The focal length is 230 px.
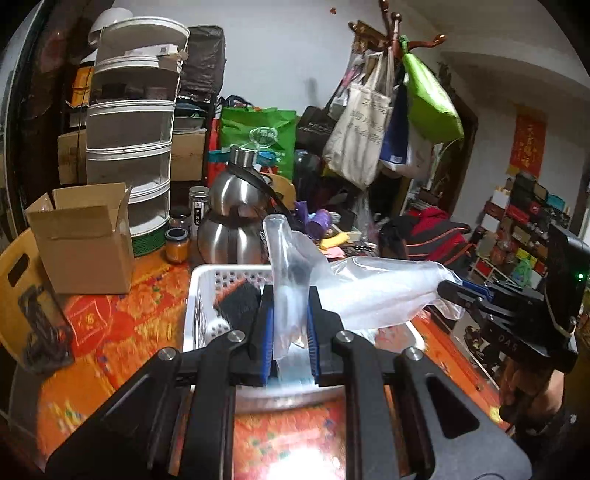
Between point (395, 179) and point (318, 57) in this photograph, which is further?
point (318, 57)

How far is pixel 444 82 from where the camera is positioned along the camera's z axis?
1.506 meters

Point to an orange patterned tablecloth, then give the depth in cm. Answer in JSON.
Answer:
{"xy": [111, 325], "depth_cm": 29.4}

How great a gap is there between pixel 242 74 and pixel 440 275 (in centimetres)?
137.2

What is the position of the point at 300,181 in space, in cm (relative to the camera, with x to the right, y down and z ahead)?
(6.1, -27.7, 118.7)

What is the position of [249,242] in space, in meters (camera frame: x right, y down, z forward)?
(-0.075, 0.018, 0.435)

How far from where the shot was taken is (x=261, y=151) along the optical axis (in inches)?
39.70

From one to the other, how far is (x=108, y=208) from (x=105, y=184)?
0.442 ft

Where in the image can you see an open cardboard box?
(85, 240)

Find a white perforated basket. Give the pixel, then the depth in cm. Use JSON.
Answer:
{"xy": [207, 288], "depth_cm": 33.4}

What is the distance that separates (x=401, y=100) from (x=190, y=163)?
2.839 ft

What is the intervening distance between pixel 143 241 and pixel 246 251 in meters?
0.285

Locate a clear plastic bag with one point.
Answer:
(369, 288)

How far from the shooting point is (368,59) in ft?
2.278

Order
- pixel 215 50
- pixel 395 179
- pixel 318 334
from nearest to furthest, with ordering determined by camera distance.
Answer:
pixel 318 334 < pixel 215 50 < pixel 395 179

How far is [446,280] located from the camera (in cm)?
18.1

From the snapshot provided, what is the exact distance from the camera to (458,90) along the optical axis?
1.598 m

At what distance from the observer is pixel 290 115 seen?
3.278ft

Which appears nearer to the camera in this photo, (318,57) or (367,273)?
(367,273)

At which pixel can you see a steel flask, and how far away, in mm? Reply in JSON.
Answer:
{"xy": [236, 222], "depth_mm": 423}

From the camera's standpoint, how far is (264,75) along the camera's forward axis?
1.115 metres

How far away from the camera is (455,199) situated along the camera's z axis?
99.45 inches
